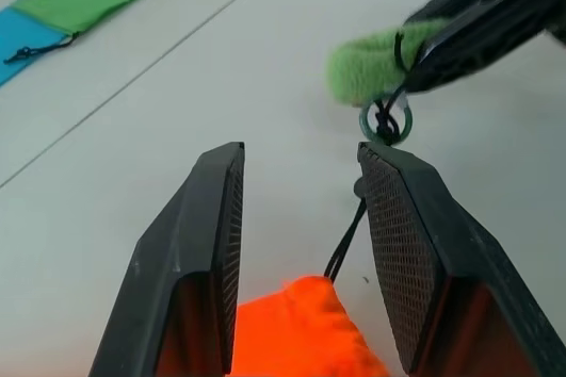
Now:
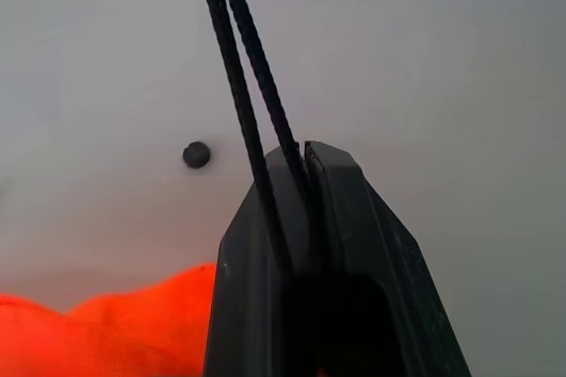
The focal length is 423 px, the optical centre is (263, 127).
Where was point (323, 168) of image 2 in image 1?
on the gripper
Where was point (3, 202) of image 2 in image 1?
hidden
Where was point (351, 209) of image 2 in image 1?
on the gripper
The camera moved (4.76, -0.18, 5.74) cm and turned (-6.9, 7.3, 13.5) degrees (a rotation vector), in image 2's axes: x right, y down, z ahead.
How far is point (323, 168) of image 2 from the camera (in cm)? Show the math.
Same point in image 1: it moves with the camera, so can't triangulate
Depth by eye ~ 7.5 cm
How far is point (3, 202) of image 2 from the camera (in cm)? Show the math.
Same point in image 1: hidden, so can't triangulate
Depth by eye ~ 15.8 cm
